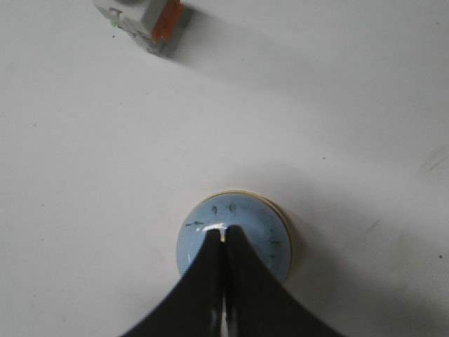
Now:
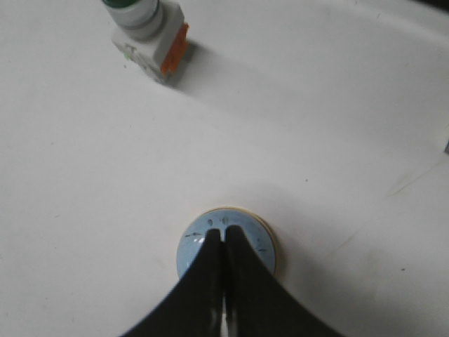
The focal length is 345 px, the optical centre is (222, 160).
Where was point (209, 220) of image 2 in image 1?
[213, 207]
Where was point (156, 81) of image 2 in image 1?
[149, 52]
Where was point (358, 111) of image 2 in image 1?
[383, 76]
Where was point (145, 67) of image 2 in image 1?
[135, 35]
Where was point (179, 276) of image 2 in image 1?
[180, 272]
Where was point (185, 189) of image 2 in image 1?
[186, 172]
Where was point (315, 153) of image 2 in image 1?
[333, 126]
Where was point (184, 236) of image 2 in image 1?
[185, 225]
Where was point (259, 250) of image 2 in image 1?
[271, 243]
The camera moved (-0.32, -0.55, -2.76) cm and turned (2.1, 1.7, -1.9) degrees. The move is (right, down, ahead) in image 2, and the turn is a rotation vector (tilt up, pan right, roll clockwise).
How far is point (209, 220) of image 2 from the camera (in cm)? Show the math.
Same point in image 1: (213, 207)
Lens distortion: small
With the camera's turn undone = (213, 207) rotated by (-2.1, -1.7, 1.9) degrees = (201, 220)
Parallax in x = 201 - 209 = -8 px, too small to triangulate
Depth by eye ≈ 19.9 cm
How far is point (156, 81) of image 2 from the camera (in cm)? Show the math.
Same point in image 1: (149, 52)
Lens distortion: small
With the camera's turn undone = (149, 52) rotated by (-2.1, -1.7, 1.9) degrees = (142, 63)
Parallax in y = 63 - 81 = -18 px
Pixels from centre = 63 - 160 = -97 px
Depth = (focal length · move down - pixels from centre · move ahead) / parallax = (345 · (-0.55) - (-97) · (-2.76)) / (-18) = (-189.75 - 267.72) / (-18) = -457.47 / (-18) = 25.4 cm
